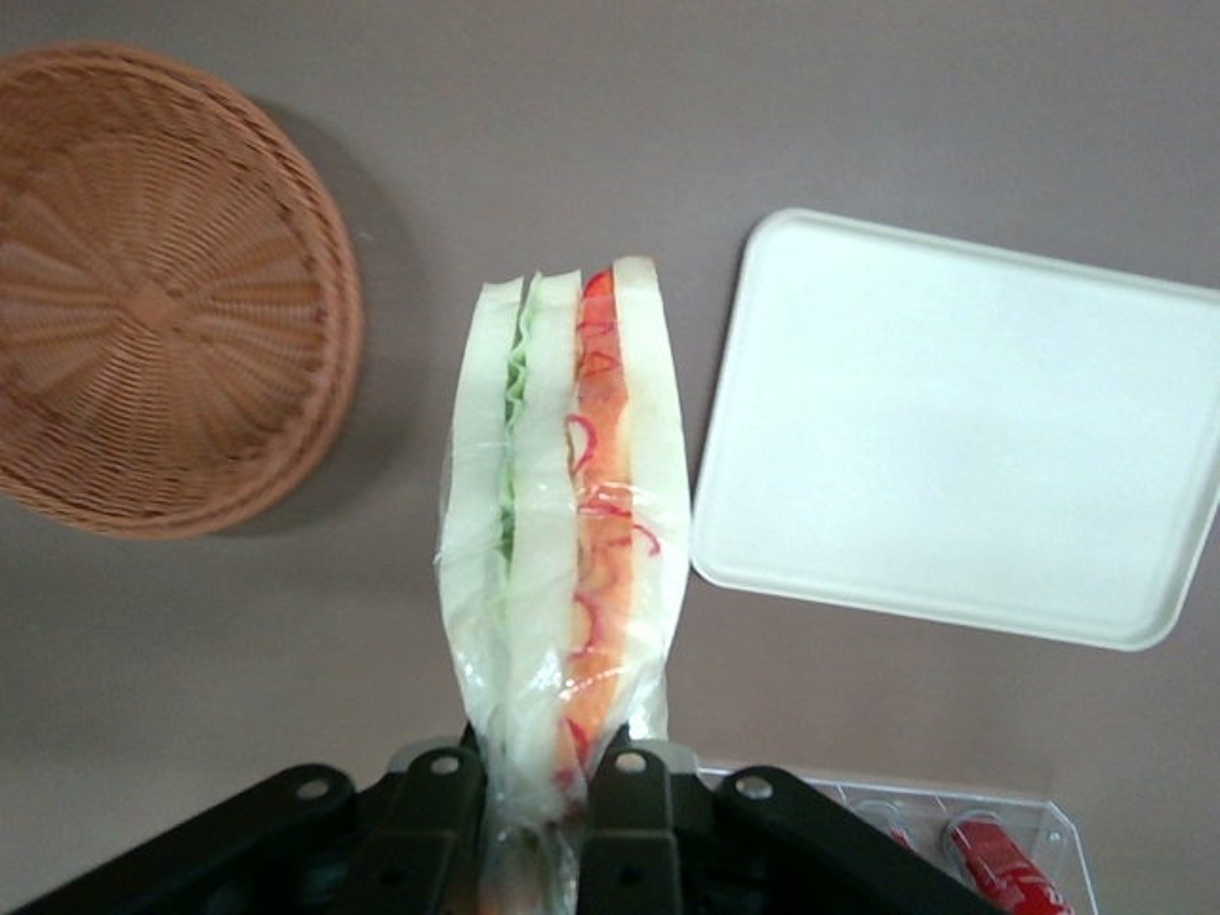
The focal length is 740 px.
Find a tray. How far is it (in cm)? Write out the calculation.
Location: (975, 429)
Opposite edges: (933, 620), (1005, 249)
Size in the image = sqrt((1005 - 933)^2 + (620 - 249)^2) = 378 px
Physical size ≈ 27.0 cm
Depth = focal length * physical size / size in the image = 740 * 27.0 / 378 = 52.9 cm
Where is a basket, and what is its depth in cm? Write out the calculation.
Location: (153, 286)
Opposite edges: (182, 67), (182, 536)
Size in the image = 536 - 67 = 469 px
Physical size ≈ 27.9 cm
Depth = focal length * physical size / size in the image = 740 * 27.9 / 469 = 44.0 cm
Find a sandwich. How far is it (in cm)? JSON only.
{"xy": [569, 515], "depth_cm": 13.7}
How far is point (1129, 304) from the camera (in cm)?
51.1
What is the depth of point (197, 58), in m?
0.467
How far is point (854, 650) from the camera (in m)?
0.562
